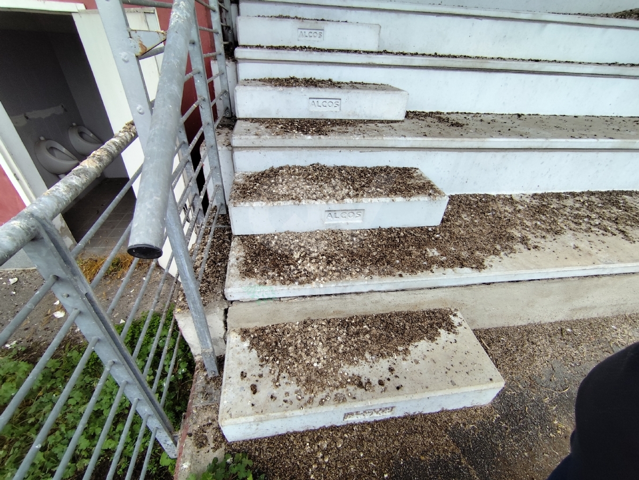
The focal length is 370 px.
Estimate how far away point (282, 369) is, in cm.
180.2
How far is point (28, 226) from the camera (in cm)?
95.7
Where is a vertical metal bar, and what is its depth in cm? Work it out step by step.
Location: (95, 324)
Opposite edges: (30, 214), (175, 454)
Size in the image = sqrt((175 - 30)^2 + (454 - 214)^2) = 280 px
Real size: about 90.0 cm
Depth = focal length * real size / size in the image = 370 * 90.0 / 280 = 118.9 cm
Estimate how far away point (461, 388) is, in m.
1.80
